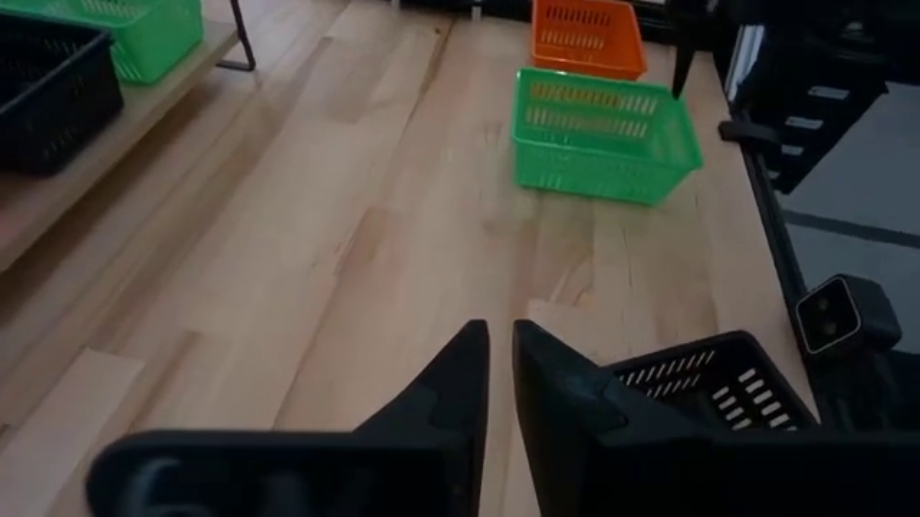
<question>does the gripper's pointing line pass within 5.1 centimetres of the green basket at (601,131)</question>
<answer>No</answer>
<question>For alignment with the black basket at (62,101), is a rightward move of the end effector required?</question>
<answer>No</answer>
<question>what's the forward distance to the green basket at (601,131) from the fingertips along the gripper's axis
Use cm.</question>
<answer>Something like 38.3 centimetres.</answer>
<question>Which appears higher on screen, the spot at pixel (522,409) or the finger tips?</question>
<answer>In the photo, the finger tips appear higher than the spot at pixel (522,409).</answer>
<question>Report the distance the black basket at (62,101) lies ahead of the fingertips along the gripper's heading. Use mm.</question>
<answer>That'd be 228 millimetres.</answer>
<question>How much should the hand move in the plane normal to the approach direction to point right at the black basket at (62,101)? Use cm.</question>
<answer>Shift 27.8 centimetres to the left and 5.3 centimetres up.</answer>
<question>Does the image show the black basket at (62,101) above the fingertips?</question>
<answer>Yes.</answer>
